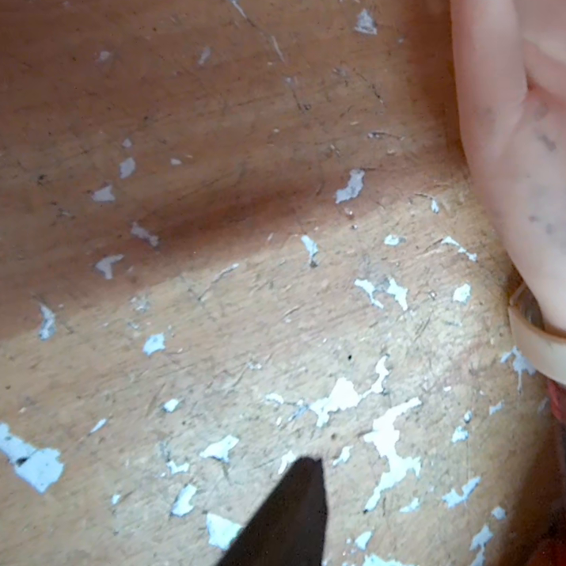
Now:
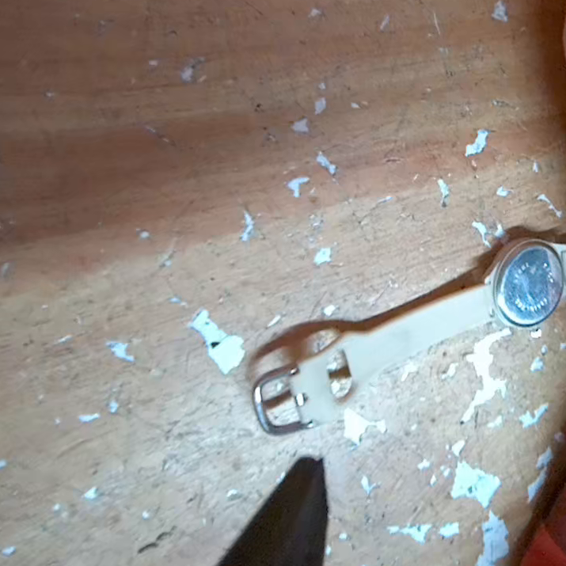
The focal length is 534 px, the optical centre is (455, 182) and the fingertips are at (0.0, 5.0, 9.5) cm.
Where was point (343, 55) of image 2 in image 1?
[151, 103]
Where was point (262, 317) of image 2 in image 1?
[81, 422]
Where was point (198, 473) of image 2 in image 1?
out of view
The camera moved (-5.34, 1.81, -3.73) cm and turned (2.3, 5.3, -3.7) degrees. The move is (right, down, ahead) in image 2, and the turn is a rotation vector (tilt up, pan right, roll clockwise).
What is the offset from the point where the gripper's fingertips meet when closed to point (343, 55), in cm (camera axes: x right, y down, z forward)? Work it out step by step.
Same point in image 1: (151, 103)
Lens distortion: small
Without the rotation = (151, 103) rotated by (-2.3, -5.3, 3.7) degrees = (89, 99)
Parallax in x = 89 - 343 = -254 px
Pixels from centre = 89 - 455 = -366 px
Depth = (focal length * move right - pixels from centre * move ahead) / parallax = (534 * (-5.34) - (-366) * (-3.73)) / (-254) = (-2851.56 - 1365.18) / (-254) = -4216.74 / (-254) = 16.6 cm
Right of the camera: about -3.5 cm
Down from the camera: about -3.7 cm
Offset = (right, down, depth) - fingertips = (-3.5, -3.7, 16.6) - (0.0, 5.0, 9.5) = (-3.5, -8.7, 7.1) cm
Between the fingers? no
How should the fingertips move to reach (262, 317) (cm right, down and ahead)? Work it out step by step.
Same point in image 1: (81, 422)
Lens distortion: small
Without the rotation = (81, 422) rotated by (-2.3, -5.3, 3.7) degrees = (-24, 439)
Parallax in x = -24 - 262 = -286 px
Pixels from centre = -24 - 455 = -479 px
Depth = (focal length * move right - pixels from centre * move ahead) / parallax = (534 * (-5.34) - (-479) * (-3.73)) / (-286) = (-2851.56 - 1786.67) / (-286) = -4638.23 / (-286) = 16.2 cm
Right of the camera: about -5.9 cm
Down from the camera: about 3.8 cm
Offset = (right, down, depth) - fingertips = (-5.9, 3.8, 16.2) - (0.0, 5.0, 9.5) = (-5.9, -1.2, 6.7) cm
Between the fingers? no
